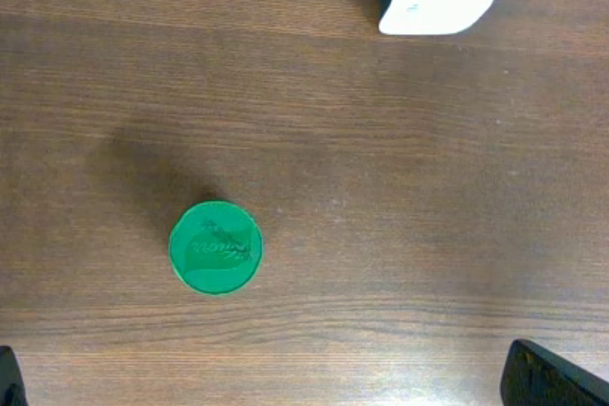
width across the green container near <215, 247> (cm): 6
